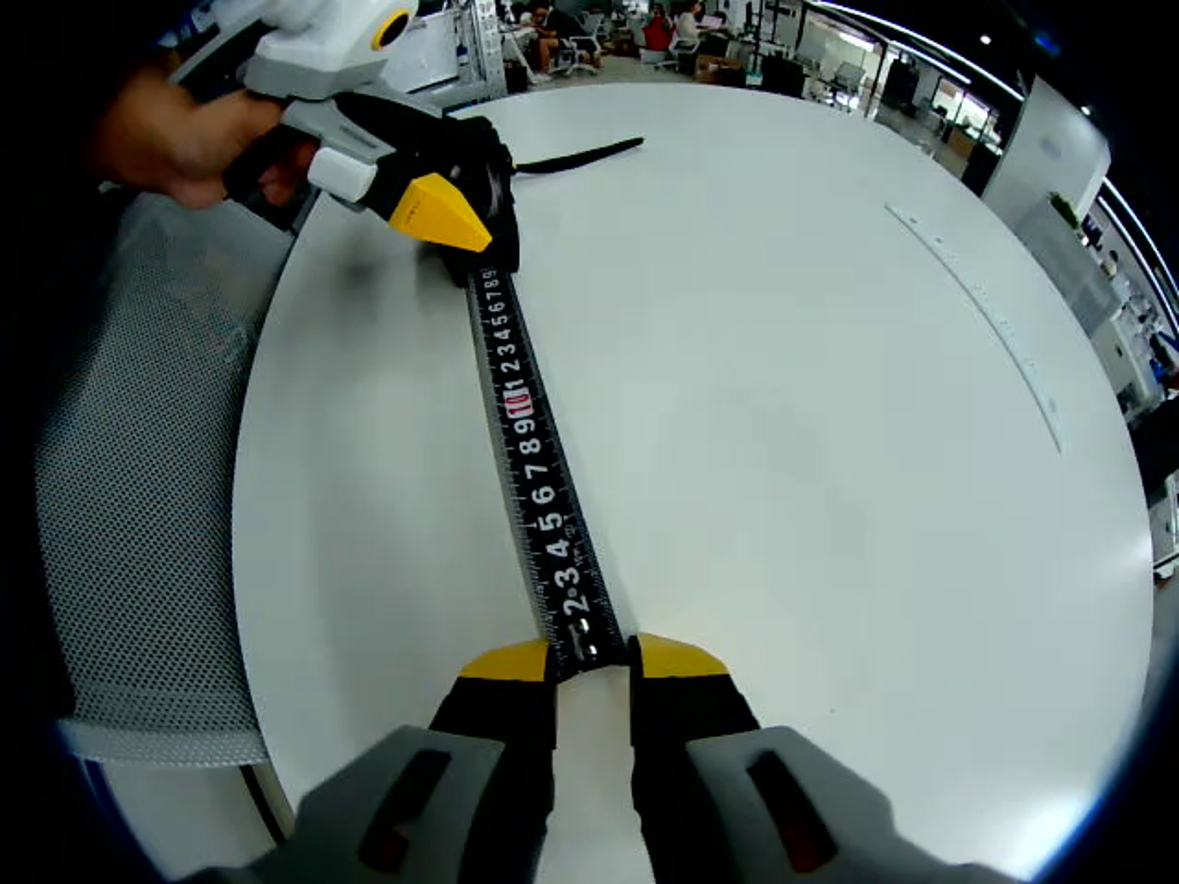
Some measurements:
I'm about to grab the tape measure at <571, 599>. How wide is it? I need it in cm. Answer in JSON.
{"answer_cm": 2.5}
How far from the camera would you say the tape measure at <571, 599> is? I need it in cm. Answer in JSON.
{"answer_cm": 11.7}
